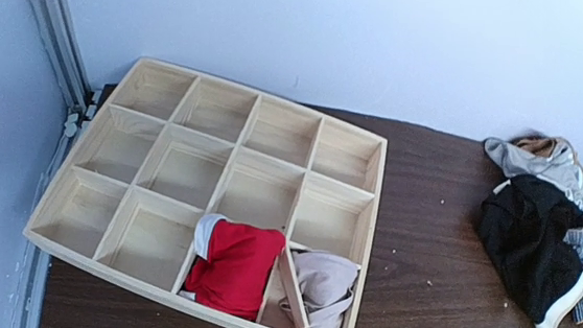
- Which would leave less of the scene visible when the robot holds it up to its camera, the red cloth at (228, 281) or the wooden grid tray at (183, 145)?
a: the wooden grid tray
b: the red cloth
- a
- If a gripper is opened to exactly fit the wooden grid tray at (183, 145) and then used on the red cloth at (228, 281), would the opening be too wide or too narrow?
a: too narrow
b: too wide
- b
